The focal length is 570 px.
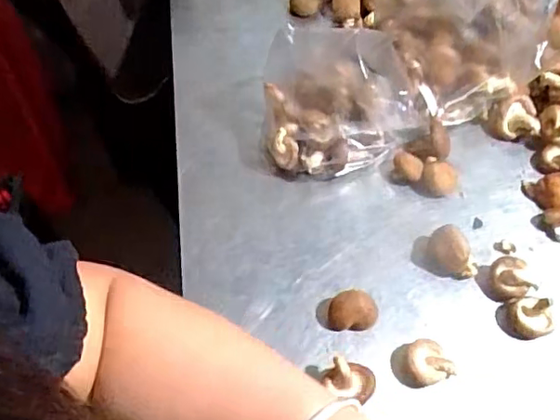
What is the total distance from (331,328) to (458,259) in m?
0.148

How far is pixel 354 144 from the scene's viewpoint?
0.672m

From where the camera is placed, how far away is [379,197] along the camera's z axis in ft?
2.270

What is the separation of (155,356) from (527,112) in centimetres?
59.4

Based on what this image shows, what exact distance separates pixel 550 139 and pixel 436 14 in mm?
204

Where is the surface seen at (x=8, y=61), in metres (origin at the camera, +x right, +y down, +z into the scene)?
(-0.580, -0.317, 1.202)

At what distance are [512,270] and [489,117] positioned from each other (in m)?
0.231

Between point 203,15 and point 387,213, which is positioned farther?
point 203,15

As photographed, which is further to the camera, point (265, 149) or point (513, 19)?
point (265, 149)

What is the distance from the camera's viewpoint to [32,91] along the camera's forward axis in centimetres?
125.8

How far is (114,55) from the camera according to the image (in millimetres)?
1088

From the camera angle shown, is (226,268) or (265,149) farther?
(265,149)

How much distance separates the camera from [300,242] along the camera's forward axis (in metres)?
0.641

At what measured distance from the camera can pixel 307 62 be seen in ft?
2.399

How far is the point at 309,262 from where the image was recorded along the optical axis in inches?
24.66

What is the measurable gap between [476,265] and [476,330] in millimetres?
68

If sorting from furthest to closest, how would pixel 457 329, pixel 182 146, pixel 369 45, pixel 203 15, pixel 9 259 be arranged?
pixel 203 15 > pixel 182 146 > pixel 369 45 > pixel 457 329 > pixel 9 259

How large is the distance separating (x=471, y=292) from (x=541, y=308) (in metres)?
0.070

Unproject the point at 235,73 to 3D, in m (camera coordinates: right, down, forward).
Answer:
(-0.065, -0.197, 0.827)

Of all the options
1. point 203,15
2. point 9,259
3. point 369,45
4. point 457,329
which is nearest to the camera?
point 9,259

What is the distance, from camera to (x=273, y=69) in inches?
31.23

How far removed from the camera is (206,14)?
2.973 feet

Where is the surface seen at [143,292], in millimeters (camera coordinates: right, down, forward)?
(-83, 50, 345)
